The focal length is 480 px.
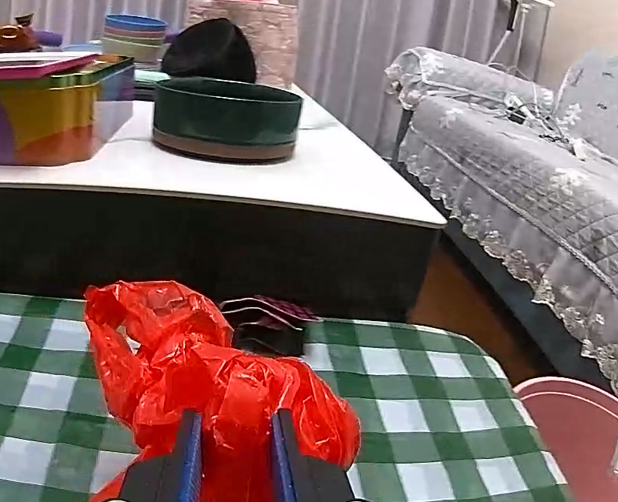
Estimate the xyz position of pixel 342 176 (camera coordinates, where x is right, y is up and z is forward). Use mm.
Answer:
(32, 68, 434)

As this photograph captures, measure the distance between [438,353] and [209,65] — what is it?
546 mm

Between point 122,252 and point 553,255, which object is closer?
point 122,252

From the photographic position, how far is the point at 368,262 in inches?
15.02

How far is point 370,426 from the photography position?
11.67 inches

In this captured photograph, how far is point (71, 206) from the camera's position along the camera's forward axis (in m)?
0.316

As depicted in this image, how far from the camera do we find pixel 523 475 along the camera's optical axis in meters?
0.276

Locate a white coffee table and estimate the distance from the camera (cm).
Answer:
[316, 172], 43.0 cm

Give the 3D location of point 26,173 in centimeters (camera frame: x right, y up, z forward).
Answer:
(-21.4, 6.5, 31.6)

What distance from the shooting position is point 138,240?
338 millimetres

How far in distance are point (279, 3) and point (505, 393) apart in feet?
2.518

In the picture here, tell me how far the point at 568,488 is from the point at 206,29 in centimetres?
76.9

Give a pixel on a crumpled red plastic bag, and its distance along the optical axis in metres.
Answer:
[239, 388], 0.117 metres

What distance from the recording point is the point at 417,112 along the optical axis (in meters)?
1.660

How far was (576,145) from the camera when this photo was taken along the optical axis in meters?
1.218

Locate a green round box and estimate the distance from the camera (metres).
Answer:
(227, 118), 0.390 metres

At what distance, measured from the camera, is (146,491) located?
7.2cm

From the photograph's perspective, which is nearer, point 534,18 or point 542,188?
point 542,188

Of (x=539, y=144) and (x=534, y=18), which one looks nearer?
(x=539, y=144)

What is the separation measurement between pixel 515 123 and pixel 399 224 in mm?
1354
